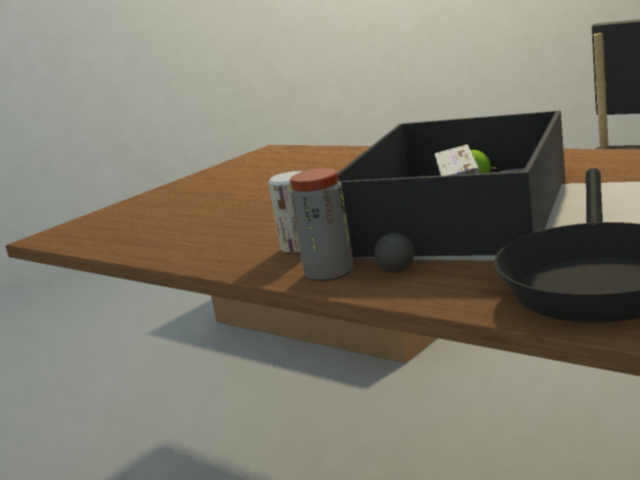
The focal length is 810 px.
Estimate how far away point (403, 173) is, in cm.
155.6
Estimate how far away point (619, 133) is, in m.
4.115
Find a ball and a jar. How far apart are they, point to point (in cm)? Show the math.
Ball: pixel (394, 253), depth ≈ 113.0 cm
Jar: pixel (321, 224), depth ≈ 114.1 cm
Difference in the image plane ≈ 10.9 cm
Depth difference = 114.1 - 113.0 = 1.1 cm
Total distance = sqrt(difference in the image plane^2 + depth difference^2) = sqrt(10.9^2 + 1.1^2) = 11.0 cm
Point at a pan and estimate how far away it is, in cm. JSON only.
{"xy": [577, 266], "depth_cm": 106.4}
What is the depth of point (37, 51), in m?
3.464
